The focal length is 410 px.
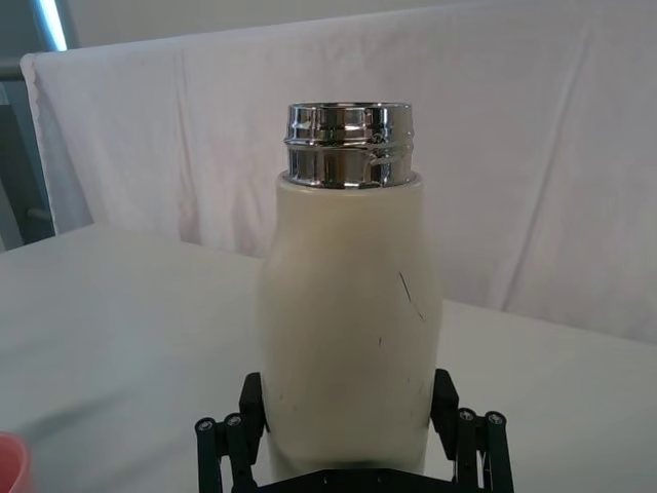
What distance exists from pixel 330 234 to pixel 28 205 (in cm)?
124.9

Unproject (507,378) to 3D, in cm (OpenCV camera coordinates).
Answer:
(14.7, 10.5, 33.7)

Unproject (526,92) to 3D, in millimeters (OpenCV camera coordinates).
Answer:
(193, -160, 400)

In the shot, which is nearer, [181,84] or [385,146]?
[385,146]

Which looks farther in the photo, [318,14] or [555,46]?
[318,14]

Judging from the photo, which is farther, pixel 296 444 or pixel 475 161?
pixel 475 161

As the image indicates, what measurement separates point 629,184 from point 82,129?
884 mm

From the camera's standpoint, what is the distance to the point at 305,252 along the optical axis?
12.1cm

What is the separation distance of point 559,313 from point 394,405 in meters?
0.398

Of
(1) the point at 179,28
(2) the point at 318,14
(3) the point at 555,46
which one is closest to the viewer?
(3) the point at 555,46

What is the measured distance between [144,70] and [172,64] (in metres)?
0.070

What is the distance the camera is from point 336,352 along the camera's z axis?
0.126 metres

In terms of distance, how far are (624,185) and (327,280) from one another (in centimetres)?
39.6

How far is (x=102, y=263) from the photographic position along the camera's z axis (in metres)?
0.592

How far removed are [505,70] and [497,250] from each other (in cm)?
19.1

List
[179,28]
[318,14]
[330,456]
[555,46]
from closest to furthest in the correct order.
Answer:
[330,456], [555,46], [318,14], [179,28]

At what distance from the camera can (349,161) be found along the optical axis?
0.112 m

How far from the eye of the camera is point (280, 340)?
0.435 ft

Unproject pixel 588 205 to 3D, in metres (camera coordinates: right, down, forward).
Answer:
(0.260, -0.048, 0.406)

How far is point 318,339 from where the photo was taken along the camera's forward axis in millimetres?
126

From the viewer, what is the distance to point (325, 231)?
116 millimetres

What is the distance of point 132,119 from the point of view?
2.305 ft

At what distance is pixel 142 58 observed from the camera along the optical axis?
647 millimetres
